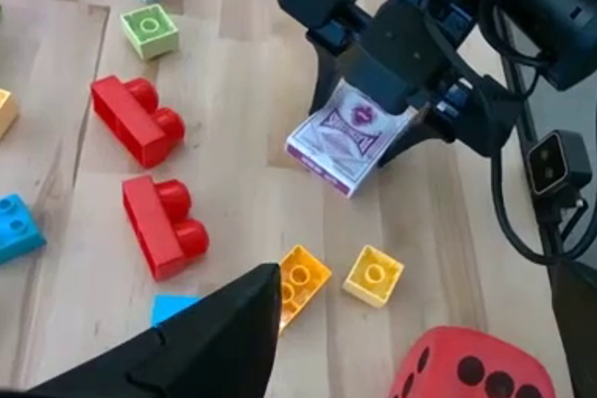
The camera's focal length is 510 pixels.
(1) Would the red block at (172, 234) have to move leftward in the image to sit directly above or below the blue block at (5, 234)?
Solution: yes
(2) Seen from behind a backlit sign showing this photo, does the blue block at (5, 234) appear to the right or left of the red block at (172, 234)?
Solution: right
